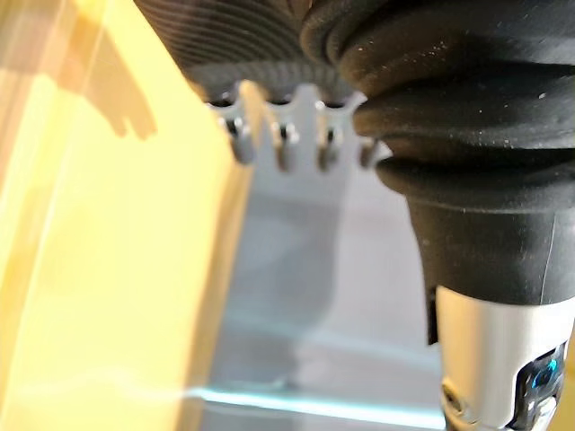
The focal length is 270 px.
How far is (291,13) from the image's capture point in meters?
0.07

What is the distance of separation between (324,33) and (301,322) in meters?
0.64

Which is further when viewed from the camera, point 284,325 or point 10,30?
point 284,325

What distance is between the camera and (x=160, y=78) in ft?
0.63

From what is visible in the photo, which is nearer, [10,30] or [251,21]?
[251,21]

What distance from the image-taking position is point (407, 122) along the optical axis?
0.06 m

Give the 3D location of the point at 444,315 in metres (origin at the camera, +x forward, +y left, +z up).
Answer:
(0.086, -0.047, -0.029)

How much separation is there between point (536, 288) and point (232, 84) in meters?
0.12

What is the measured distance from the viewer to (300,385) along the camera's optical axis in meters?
0.61

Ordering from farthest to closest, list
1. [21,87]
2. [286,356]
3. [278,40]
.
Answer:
[286,356] > [21,87] > [278,40]

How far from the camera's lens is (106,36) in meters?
0.13

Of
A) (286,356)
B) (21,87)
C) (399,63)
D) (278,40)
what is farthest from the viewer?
(286,356)

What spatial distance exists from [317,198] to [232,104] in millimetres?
585

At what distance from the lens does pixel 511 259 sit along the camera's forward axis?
64 mm

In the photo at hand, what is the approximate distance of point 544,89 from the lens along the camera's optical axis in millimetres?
47

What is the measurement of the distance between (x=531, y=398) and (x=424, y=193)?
7.7cm

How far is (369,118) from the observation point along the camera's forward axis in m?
0.07

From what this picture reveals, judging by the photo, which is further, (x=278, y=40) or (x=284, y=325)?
(x=284, y=325)

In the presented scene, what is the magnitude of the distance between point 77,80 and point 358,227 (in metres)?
0.63

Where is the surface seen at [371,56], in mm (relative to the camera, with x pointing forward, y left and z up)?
(63, -17, 39)

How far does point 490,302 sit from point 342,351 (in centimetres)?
63.3

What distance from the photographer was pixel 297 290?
649mm

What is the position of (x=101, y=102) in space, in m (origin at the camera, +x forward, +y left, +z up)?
(0.141, 0.101, 0.063)
